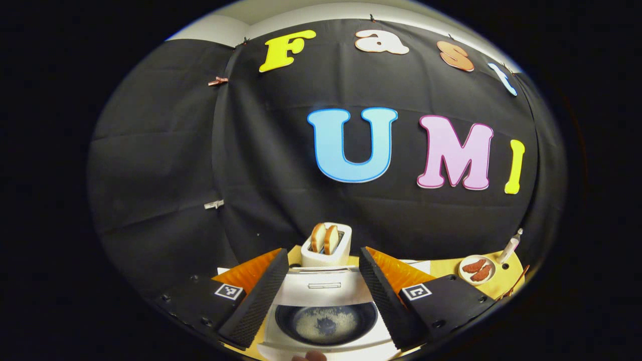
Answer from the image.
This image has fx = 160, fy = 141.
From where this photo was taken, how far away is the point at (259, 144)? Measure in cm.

Estimated at 60.0 centimeters.

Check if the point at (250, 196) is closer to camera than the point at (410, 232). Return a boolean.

False

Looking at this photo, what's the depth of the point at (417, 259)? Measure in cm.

The camera is 55.1 centimeters from the point at (417, 259).

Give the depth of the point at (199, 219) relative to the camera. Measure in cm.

Maybe 58.3 centimeters.

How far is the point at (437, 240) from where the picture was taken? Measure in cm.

The camera is 50.9 centimeters from the point at (437, 240).

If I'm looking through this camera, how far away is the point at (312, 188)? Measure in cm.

59.2 centimeters.

